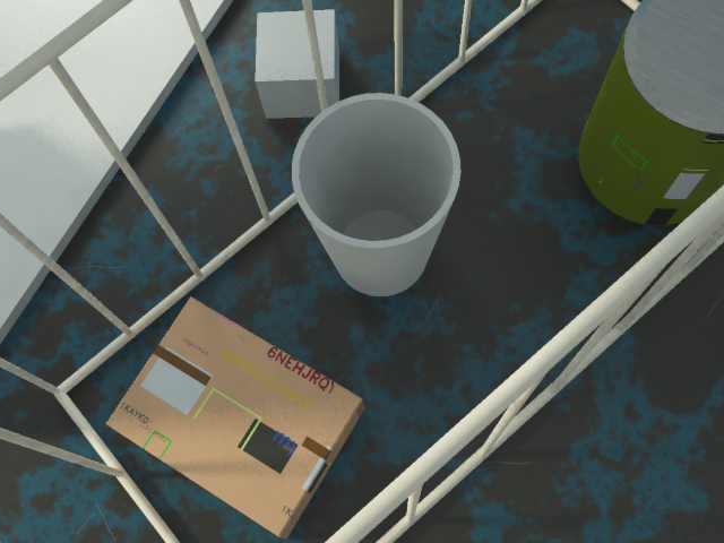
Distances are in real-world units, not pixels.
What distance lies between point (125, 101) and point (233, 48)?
6.8cm

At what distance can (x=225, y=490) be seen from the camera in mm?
410

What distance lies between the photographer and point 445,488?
42.9 centimetres

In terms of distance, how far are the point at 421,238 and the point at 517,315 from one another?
0.109m

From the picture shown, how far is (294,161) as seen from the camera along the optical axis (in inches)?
14.82

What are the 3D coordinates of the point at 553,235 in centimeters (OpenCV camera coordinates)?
(9.7, -1.8, 47.1)

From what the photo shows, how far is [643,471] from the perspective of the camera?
1.423ft

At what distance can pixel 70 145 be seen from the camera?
1.599 ft

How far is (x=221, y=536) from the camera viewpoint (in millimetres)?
431

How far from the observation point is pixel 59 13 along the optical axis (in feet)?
1.684

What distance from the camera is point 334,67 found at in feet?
1.511

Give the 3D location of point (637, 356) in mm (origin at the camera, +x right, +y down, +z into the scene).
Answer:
(132, 41, 450)

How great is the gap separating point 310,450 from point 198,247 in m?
0.128

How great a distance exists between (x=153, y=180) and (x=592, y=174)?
227 mm

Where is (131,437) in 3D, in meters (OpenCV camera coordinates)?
(-0.106, 0.076, 0.419)

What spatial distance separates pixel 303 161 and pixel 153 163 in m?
0.142

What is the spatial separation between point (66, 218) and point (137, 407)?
11.5 cm

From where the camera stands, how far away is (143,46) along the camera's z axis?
504mm
